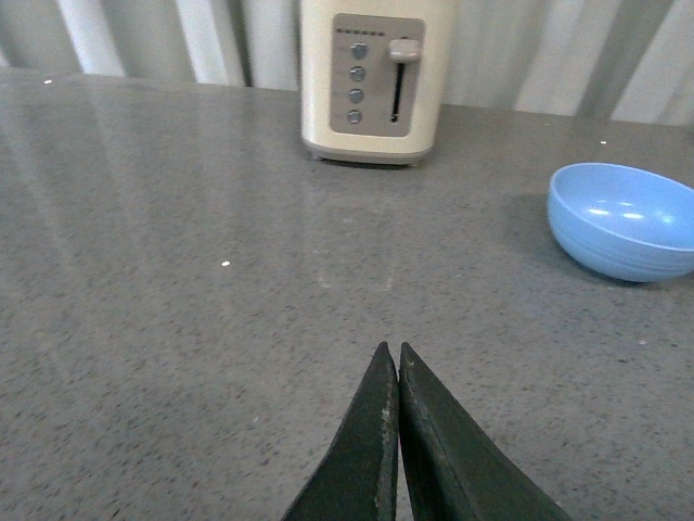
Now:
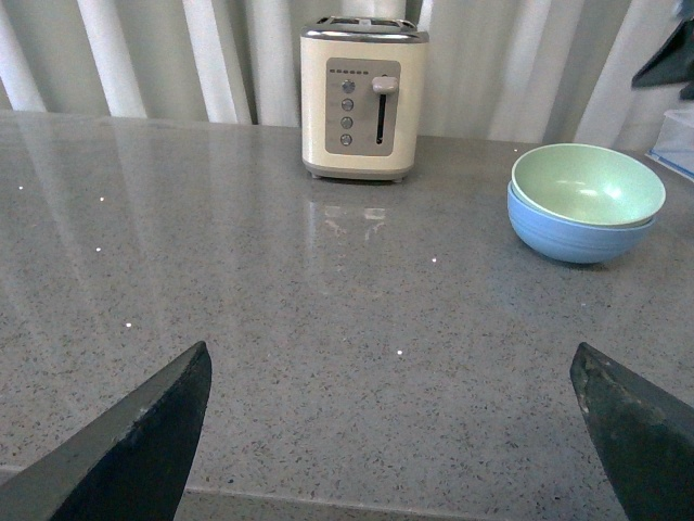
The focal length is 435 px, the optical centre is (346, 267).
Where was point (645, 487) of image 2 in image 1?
on the gripper
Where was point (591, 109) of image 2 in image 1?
[639, 77]
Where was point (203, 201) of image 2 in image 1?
[184, 188]
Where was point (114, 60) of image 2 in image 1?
[82, 5]
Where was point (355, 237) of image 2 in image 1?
[363, 241]
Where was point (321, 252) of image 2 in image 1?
[323, 262]
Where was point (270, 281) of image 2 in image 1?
[260, 305]
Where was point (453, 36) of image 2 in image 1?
out of view
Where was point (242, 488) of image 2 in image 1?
out of view
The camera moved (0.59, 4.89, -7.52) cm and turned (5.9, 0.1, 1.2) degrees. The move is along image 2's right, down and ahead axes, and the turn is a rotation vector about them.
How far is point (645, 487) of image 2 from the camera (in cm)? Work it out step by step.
Same point in image 1: it moves with the camera, so can't triangulate
Depth by eye ~ 7.9 cm
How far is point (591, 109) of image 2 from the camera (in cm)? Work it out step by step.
Same point in image 1: (639, 77)
Lens distortion: small
Corrected for the turn = (639, 77) rotated by (-5.9, -0.1, -1.2) degrees = (623, 123)
Shift in x = 623 - 591 = 32 px
Pixels from centre = 623 - 346 = 277 px
Depth = (focal length * move right - pixels from centre * move ahead) / shift = (435 * 0.59 - 277 * (-7.52)) / 32 = (256.65 - (-2083.04)) / 32 = 2339.69 / 32 = 73.1 cm
